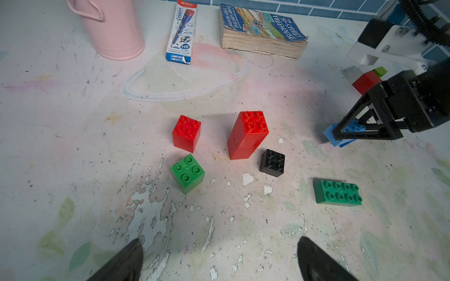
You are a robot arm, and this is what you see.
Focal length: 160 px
- For a person standing opposite the camera and facing it, which side of the black cube @ [272, 160] is the red cube @ [186, 130] on from their point of view, left or right? Format: JSON
- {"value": "right"}
- Suppose the red cube @ [186, 130] leans over sideways onto the black cube @ [272, 160]. Which side of the red cube @ [186, 130] should be propped, right or left, camera's view? Format: JSON
- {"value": "right"}
